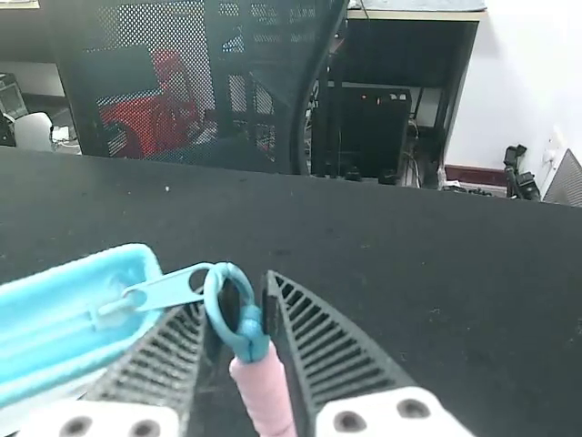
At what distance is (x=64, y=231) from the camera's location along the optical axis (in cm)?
37.5

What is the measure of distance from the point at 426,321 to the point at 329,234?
10.7 cm

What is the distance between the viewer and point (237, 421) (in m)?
0.240

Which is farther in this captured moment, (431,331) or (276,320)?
(431,331)

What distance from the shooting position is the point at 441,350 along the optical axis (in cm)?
26.7

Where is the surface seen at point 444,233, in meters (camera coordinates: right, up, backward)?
(0.134, -0.015, -0.347)

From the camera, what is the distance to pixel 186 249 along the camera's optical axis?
34.9 centimetres

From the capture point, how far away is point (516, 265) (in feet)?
1.039

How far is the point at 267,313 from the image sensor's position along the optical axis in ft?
0.408

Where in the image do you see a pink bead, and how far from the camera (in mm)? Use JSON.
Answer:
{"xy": [260, 391], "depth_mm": 143}

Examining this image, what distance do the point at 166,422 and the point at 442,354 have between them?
0.759 feet

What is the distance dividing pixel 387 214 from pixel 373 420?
1.001 ft

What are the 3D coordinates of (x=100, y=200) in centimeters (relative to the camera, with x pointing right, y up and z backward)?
(-18.1, 1.4, -40.7)

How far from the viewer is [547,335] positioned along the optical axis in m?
0.271

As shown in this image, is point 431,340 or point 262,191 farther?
point 262,191

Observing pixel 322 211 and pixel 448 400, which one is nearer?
pixel 448 400

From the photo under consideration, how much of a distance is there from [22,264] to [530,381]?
386 mm

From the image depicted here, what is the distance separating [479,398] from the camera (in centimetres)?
24.2
